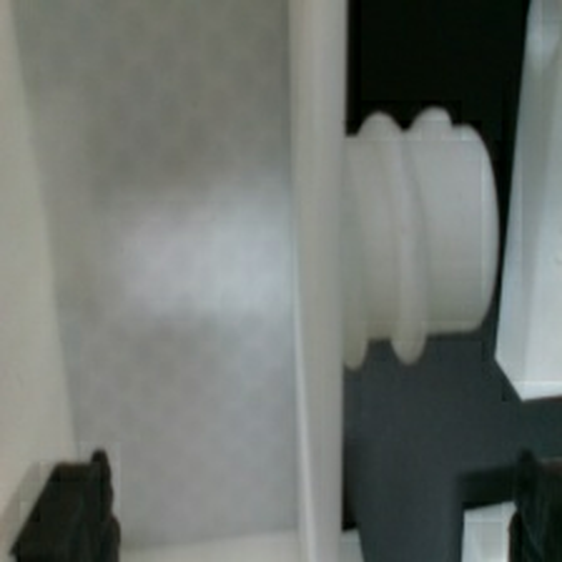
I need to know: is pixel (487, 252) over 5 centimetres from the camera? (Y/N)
Y.
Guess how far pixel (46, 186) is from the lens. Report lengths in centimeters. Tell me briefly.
About 9.3 centimetres.
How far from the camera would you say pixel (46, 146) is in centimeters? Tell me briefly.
That's 9.2 centimetres.
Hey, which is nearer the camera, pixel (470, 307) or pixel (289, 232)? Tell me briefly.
I'd say pixel (470, 307).
